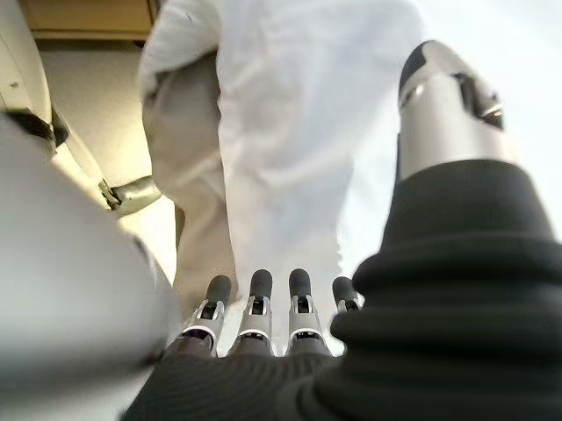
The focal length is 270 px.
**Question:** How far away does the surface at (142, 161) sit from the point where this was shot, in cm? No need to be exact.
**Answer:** 62

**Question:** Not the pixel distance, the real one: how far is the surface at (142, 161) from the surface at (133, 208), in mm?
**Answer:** 117

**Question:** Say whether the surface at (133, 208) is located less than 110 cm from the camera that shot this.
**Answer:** yes

